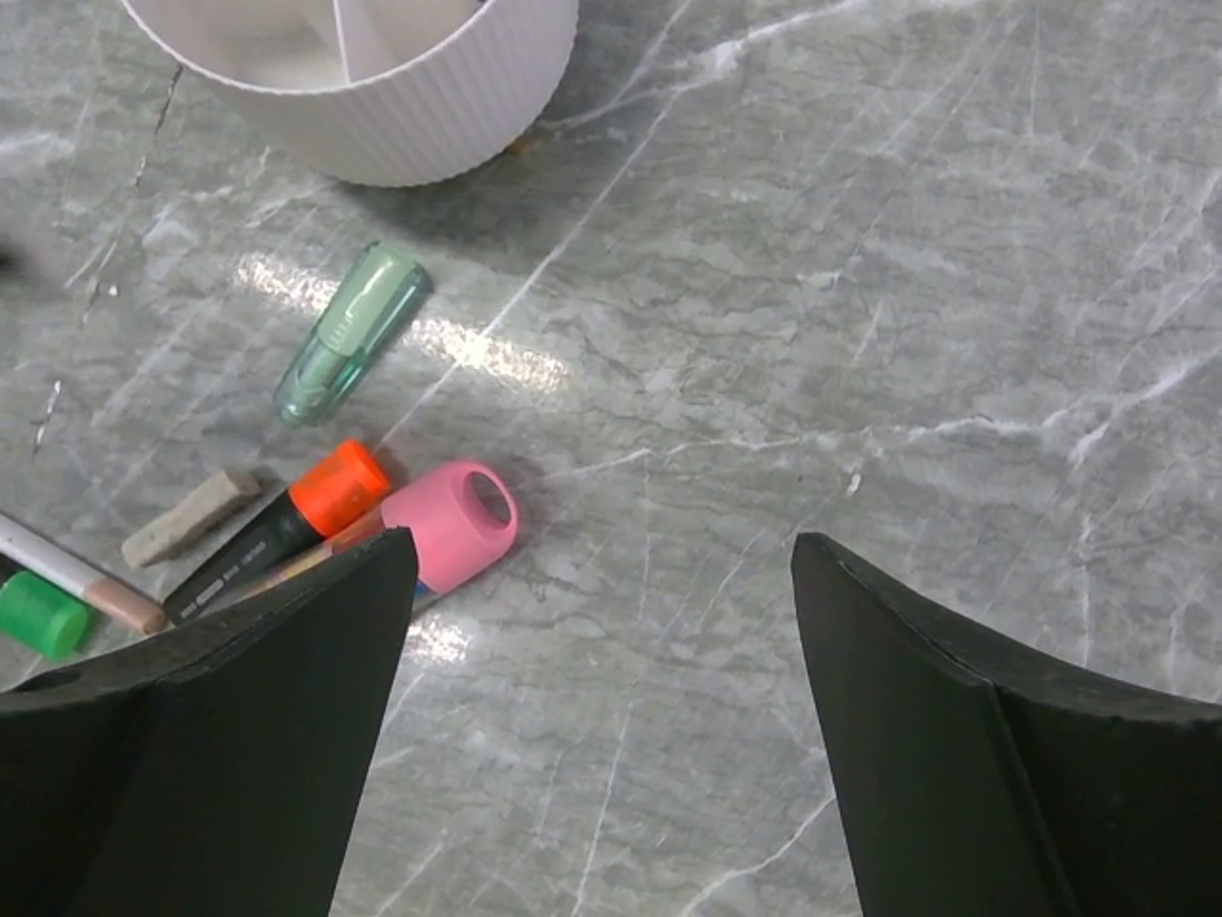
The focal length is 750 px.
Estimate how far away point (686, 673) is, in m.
0.300
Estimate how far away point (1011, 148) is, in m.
0.303
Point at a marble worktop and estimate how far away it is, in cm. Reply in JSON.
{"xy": [860, 287], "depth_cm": 30.4}
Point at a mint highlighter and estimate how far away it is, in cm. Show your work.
Location: (348, 331)
Opposite edges: (291, 423), (408, 255)
Apparent size = sqrt((408 - 291)**2 + (423 - 255)**2) = 205 px
Physical size ~ 8.4 cm
Depth = focal length * physical size / apparent size = 750 * 8.4 / 205 = 30.7 cm
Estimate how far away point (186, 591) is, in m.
0.304
